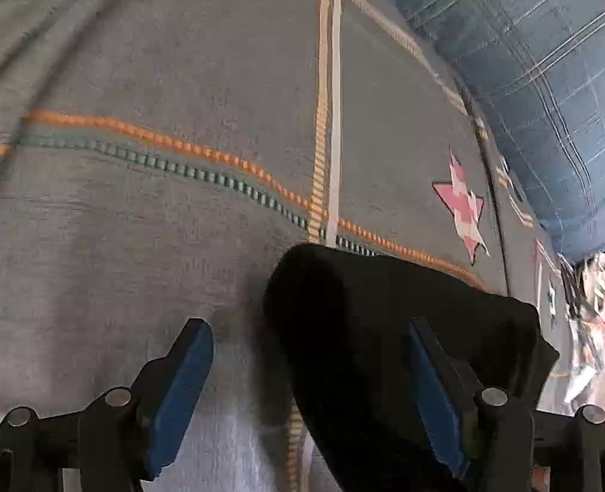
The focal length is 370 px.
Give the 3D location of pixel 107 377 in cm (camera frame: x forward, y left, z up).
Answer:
(10.4, 6.5, -4.4)

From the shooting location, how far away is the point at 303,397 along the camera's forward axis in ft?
0.46

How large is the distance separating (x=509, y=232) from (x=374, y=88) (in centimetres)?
24.9

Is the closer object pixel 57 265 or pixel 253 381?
pixel 57 265

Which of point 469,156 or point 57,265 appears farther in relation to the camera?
point 469,156

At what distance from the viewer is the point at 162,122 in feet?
0.42

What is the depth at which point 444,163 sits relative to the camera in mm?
273

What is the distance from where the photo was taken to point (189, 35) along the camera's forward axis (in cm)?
13.8

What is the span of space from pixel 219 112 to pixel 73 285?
90 millimetres

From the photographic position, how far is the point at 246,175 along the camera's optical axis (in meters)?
0.15

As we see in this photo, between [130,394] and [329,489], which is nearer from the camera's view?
[130,394]

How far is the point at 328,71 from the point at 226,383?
0.566ft

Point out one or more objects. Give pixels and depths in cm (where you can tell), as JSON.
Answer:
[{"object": "blue checked pillow", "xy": [563, 19], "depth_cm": 28.0}, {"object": "black pants", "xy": [384, 364]}, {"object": "grey patterned bedspread", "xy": [147, 221], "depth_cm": 12.0}]

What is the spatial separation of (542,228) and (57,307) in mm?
757

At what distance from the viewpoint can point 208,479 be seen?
4.68 inches

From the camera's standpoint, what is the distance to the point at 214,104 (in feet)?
0.47

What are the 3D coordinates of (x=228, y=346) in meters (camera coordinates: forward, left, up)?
(0.133, 0.028, -0.038)

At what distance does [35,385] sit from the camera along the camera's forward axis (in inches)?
3.42
